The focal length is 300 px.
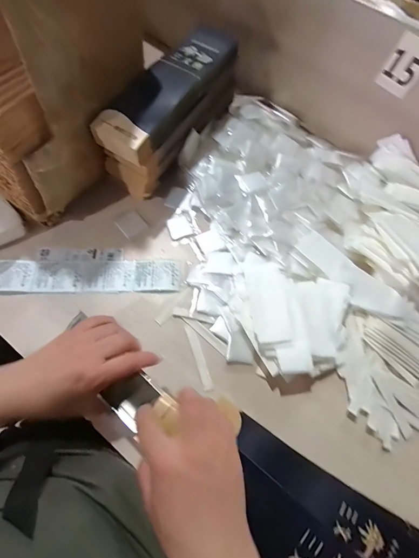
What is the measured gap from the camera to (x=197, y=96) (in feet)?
1.52

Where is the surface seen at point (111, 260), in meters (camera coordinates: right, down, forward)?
(-0.150, -0.028, 0.464)

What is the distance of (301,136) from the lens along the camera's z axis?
56.4 cm

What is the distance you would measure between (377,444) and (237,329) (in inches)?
8.68

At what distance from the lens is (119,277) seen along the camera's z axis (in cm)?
45.2

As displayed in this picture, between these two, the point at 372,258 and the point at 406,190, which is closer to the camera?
the point at 372,258

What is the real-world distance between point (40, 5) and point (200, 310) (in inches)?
14.47

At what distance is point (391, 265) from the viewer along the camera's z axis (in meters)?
0.43

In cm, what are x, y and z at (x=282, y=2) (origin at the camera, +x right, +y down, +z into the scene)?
(11.9, -44.7, 49.0)

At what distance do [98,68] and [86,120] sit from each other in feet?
0.20

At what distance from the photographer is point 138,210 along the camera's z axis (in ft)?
1.64

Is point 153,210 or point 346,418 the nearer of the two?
point 346,418

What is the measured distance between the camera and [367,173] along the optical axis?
0.52 metres

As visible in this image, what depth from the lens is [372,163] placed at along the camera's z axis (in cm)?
52.1

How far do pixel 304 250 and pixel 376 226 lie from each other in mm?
107

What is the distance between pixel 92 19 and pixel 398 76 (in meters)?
0.41

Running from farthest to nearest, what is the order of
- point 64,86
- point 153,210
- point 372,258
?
1. point 153,210
2. point 372,258
3. point 64,86

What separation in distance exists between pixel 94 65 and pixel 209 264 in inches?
11.54

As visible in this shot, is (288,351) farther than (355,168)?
No

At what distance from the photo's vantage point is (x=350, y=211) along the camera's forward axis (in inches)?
19.67

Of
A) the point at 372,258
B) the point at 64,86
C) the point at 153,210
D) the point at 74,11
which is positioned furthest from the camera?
the point at 153,210

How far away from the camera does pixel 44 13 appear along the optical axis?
0.29 m

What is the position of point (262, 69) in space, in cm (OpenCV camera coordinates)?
(9.9, -39.5, 57.1)
